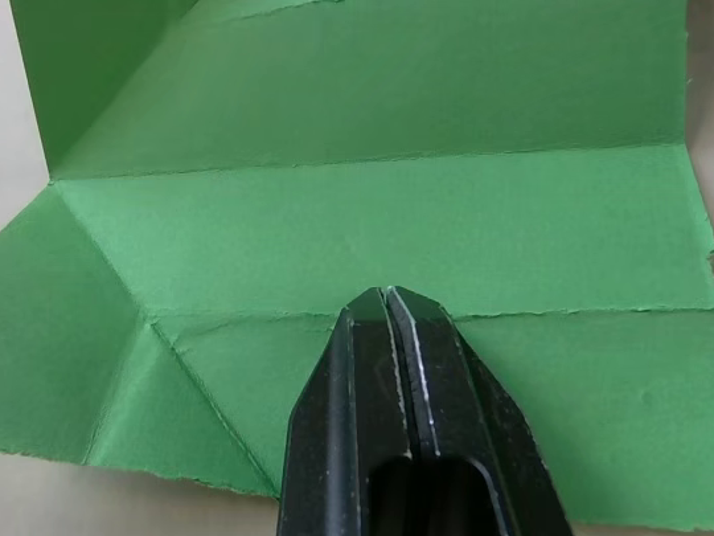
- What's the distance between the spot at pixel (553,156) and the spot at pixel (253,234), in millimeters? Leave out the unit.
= 68
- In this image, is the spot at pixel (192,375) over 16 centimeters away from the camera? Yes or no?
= no
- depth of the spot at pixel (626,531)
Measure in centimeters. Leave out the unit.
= 8.0
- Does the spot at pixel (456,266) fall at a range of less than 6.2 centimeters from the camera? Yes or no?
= no
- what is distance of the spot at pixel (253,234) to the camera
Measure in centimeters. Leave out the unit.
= 11.8
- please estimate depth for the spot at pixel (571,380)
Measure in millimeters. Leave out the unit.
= 92
